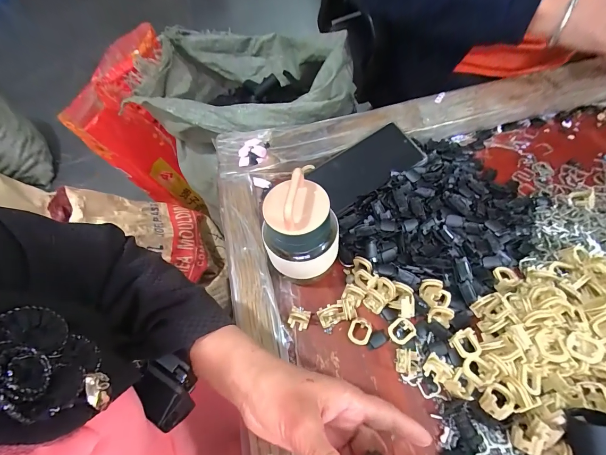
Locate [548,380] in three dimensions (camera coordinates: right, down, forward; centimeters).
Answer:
(21.9, 13.7, 26.7)

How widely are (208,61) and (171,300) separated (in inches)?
27.67

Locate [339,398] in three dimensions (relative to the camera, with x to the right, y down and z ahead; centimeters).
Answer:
(2.5, 11.7, 20.6)

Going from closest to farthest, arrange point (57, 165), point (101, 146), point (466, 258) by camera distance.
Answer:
point (466, 258), point (101, 146), point (57, 165)

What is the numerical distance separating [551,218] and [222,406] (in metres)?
0.417

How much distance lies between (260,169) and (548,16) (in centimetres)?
37.9

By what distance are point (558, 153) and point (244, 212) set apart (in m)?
0.425

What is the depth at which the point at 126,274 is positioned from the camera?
0.253 m

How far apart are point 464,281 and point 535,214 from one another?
0.123 meters

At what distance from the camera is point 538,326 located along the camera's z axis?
0.896 ft

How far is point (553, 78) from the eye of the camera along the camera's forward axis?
42.4cm

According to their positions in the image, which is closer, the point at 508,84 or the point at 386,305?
the point at 386,305

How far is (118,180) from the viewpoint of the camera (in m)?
1.718

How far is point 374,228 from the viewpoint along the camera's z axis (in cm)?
33.9

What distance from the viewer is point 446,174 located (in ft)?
1.194

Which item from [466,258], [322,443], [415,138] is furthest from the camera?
[415,138]

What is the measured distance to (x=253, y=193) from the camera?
1.335 feet

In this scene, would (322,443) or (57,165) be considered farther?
(57,165)

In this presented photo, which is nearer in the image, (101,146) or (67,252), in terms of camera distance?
(67,252)

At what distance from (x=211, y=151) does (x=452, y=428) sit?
1.919 ft

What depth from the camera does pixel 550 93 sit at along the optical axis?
0.407 meters

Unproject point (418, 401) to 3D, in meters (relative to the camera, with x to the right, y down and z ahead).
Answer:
(0.106, 0.160, 0.276)

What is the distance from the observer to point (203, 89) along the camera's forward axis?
0.808 metres
